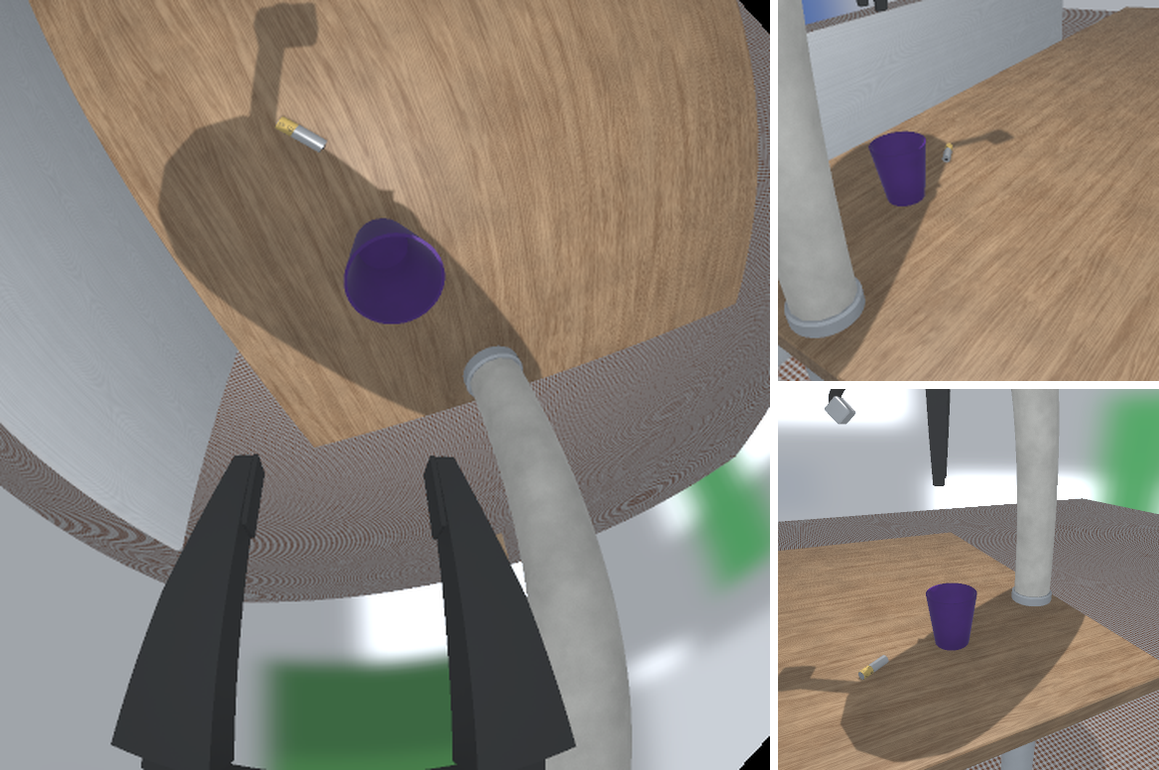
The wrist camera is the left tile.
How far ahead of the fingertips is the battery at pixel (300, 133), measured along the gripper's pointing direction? Roughly 26.9cm.
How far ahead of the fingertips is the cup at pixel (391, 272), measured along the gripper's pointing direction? Roughly 26.7cm.
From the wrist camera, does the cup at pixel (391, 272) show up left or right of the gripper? Right.
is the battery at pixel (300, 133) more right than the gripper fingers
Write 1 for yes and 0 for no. 0
